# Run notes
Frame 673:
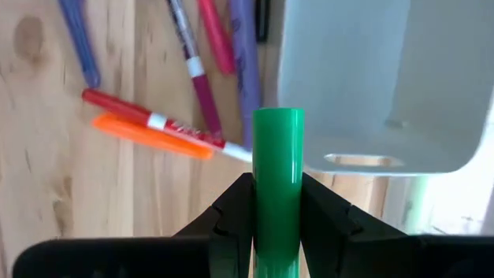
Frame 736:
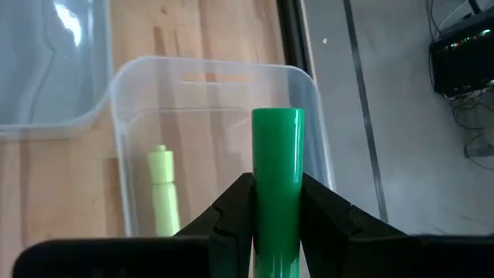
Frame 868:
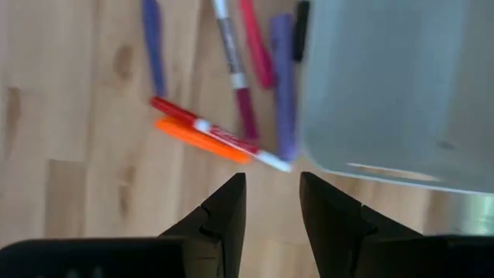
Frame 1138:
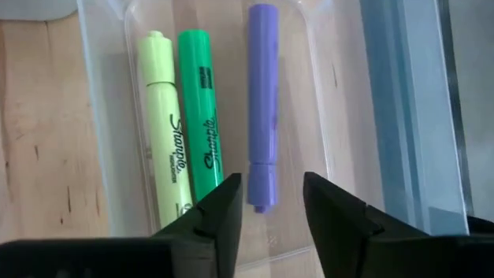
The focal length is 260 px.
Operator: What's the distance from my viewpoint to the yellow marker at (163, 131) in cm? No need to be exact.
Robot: About 13 cm from the camera.
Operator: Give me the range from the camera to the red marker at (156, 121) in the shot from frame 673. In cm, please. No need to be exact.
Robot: Somewhere near 19 cm.
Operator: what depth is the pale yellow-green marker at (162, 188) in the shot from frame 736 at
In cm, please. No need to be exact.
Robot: 19 cm from the camera.
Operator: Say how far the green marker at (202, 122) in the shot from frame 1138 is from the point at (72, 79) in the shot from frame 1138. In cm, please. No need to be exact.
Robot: roughly 7 cm
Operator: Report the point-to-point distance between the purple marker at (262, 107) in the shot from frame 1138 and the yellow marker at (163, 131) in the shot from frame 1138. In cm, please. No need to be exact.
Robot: Estimated: 6 cm.
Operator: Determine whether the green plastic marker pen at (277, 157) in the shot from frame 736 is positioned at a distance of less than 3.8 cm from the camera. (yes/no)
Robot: no
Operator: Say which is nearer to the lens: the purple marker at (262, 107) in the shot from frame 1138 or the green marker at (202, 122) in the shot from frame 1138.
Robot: Going with the purple marker.
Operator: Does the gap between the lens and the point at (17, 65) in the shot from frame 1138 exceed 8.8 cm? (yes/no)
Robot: yes
